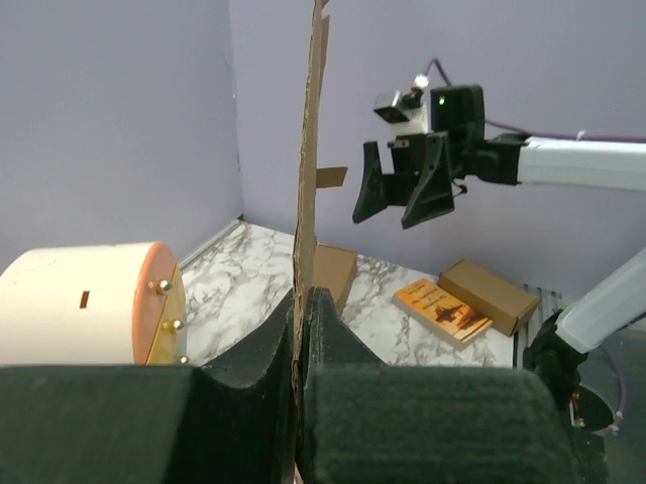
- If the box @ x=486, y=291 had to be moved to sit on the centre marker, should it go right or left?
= left
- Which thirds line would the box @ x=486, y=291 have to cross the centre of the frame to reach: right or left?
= left
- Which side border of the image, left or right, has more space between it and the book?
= left
